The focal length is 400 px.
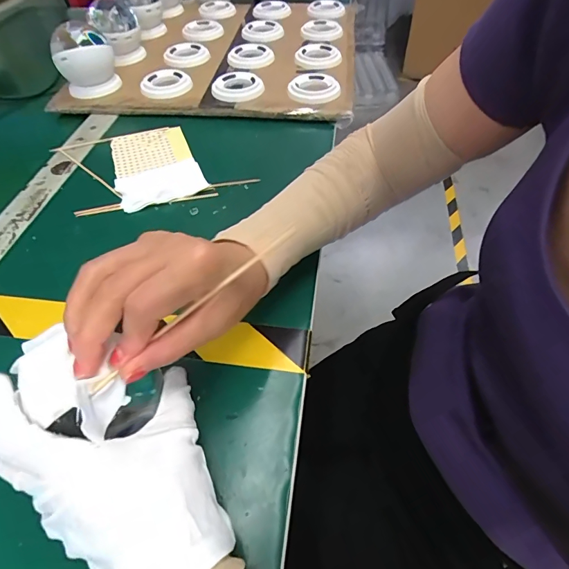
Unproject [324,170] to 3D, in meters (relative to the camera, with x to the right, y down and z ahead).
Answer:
(0.035, -0.100, 0.353)

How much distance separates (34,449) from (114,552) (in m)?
0.06

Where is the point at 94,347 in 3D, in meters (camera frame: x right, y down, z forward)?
(-0.095, 0.031, 0.199)

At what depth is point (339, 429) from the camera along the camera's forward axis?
499 millimetres

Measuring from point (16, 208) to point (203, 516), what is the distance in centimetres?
39.9

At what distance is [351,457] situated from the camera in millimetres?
486

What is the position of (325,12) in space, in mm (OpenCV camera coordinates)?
(80, -527, 775)

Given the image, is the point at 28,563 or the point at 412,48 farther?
the point at 412,48

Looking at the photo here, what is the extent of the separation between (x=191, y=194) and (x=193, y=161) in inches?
2.22

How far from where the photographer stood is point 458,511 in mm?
434

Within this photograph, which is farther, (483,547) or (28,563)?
(483,547)

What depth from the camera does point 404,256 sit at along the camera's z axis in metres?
1.57

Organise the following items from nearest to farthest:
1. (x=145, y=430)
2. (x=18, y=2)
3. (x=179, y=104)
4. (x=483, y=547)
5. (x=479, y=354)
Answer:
(x=145, y=430) < (x=479, y=354) < (x=483, y=547) < (x=179, y=104) < (x=18, y=2)

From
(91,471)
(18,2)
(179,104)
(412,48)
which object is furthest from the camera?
(412,48)

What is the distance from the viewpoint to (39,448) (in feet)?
0.64

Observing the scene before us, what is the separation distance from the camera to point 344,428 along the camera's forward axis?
49.9 centimetres

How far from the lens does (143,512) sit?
0.19 m

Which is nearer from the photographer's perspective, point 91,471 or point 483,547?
point 91,471

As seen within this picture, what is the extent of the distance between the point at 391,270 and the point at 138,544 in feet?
4.88

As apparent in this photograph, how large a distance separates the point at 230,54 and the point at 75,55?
22.7cm

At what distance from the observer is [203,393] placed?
0.29 meters

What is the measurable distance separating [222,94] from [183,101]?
0.193 feet

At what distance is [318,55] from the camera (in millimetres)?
635
